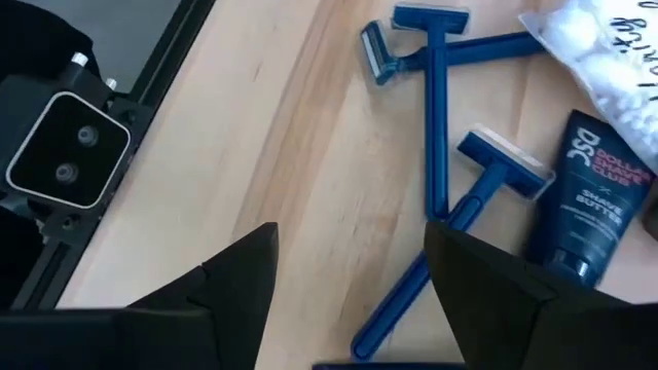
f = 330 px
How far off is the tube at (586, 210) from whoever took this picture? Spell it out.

Fourteen centimetres.

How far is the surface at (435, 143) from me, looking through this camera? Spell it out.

Sixteen centimetres.

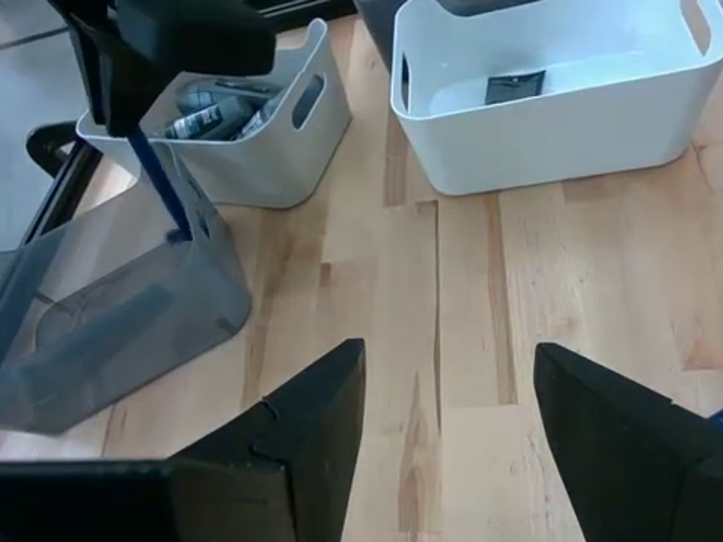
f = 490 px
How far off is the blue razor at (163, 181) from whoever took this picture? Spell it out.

Thirty-four centimetres.

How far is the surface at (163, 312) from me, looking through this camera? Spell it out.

Thirty-one centimetres.

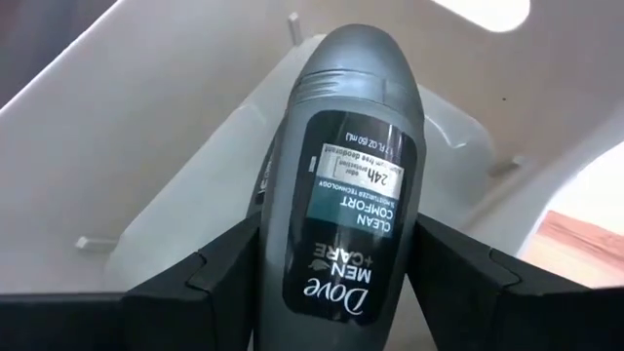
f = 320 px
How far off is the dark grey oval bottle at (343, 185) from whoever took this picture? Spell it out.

Eight centimetres.

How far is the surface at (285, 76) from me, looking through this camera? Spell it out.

Seventeen centimetres.

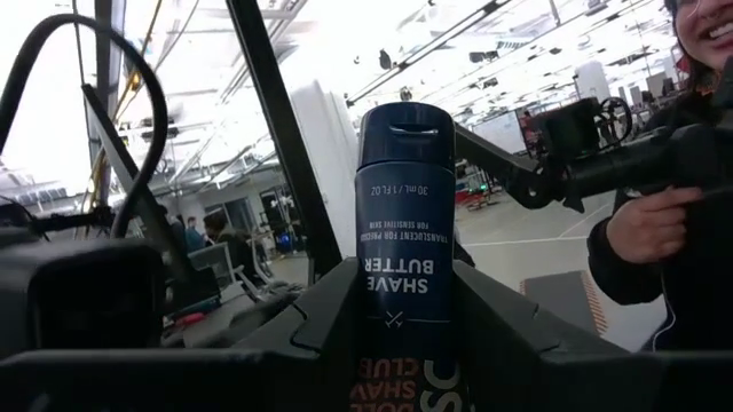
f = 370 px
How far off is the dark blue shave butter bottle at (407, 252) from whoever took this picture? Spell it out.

Nine centimetres.

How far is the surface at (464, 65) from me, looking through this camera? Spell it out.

Four hundred seventy-eight centimetres.

